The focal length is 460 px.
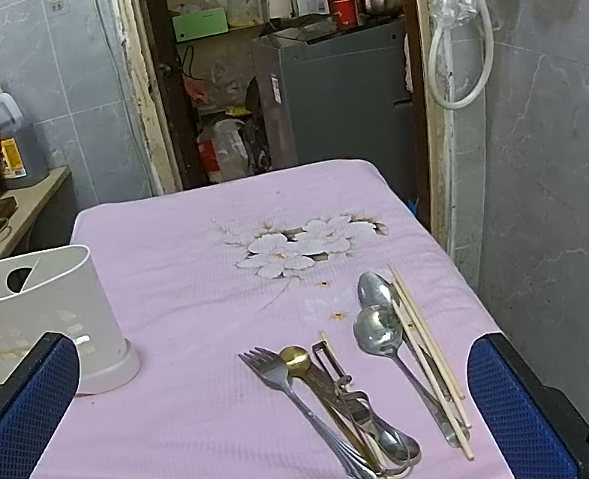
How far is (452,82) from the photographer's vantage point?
1056 mm

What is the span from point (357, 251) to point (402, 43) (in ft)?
3.64

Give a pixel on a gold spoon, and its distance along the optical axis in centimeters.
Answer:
[296, 360], 39.0 centimeters

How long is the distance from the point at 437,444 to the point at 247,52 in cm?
212.0

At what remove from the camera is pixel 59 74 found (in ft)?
2.99

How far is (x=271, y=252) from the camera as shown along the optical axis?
1.884ft

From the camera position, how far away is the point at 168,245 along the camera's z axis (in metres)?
0.62

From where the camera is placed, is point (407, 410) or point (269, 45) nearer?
point (407, 410)

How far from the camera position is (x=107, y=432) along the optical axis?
34.9 cm

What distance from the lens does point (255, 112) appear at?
1958 millimetres

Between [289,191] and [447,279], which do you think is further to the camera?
[289,191]

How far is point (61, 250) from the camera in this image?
1.257 ft

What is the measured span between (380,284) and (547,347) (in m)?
0.83

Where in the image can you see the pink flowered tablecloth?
[212, 419]

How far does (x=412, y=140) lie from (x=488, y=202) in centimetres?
44.1

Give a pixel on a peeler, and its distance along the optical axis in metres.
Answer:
(344, 392), 0.359 metres

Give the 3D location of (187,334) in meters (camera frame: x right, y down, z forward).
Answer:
(-0.108, 0.098, 0.456)

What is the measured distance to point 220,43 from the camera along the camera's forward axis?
2.08 m

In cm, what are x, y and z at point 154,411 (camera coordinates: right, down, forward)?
(-11.9, 15.1, 36.9)

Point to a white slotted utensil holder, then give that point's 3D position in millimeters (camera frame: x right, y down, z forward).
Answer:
[34, 317], at (-219, 70, 343)

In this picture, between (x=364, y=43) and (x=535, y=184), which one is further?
(x=364, y=43)

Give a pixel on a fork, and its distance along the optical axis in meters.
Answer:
(304, 405), 0.354 meters
